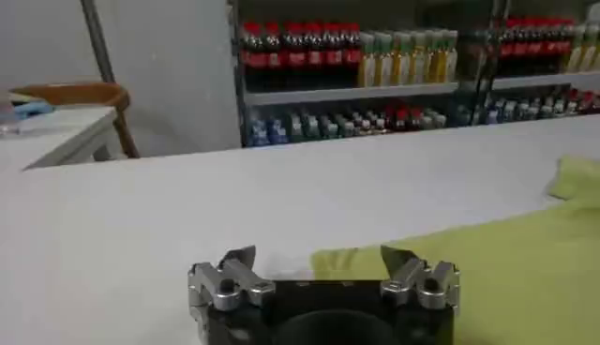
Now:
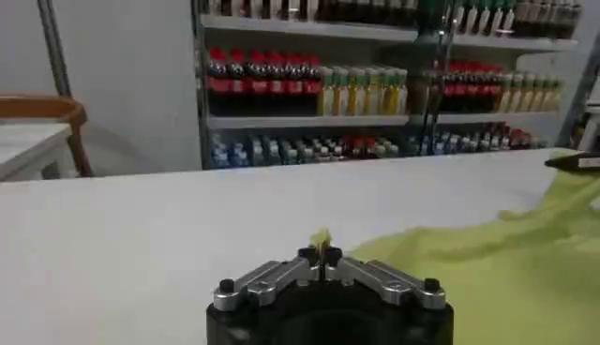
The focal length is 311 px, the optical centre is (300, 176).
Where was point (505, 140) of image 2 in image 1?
[572, 104]
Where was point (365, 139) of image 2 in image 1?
[409, 110]
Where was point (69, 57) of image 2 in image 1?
[110, 42]
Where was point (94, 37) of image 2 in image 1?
[131, 20]
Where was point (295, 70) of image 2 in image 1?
[334, 39]
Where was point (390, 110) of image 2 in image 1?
[438, 76]
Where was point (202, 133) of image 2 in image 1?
[240, 111]
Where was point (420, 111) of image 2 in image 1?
[473, 76]
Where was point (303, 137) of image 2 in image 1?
[343, 110]
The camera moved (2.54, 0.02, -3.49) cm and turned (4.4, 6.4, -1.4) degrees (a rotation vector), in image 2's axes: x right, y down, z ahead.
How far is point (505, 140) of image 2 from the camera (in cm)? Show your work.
Match in image 1: (572, 104)
Lens distortion: small
Corrected for the turn = (572, 104) rotated by (-4.4, -6.4, 1.4) degrees = (514, 139)
Parallax in x = 514 - 505 = 9 px, too small to triangulate
Depth by eye ~ 168.1 cm
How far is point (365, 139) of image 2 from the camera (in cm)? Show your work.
Match in image 1: (409, 110)
Lens distortion: small
Corrected for the turn = (409, 110) rotated by (-4.4, -6.4, 1.4) degrees = (371, 138)
Parallax in x = 371 - 365 = 6 px, too small to triangulate
Depth by eye ~ 142.1 cm
